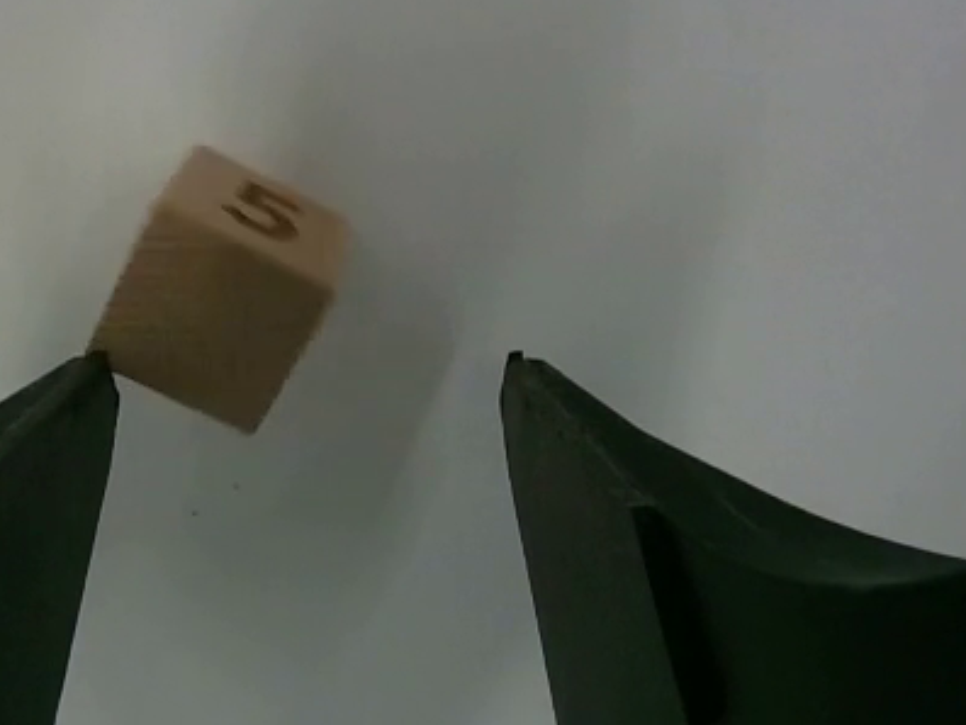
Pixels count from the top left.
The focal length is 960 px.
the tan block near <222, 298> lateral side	Left.
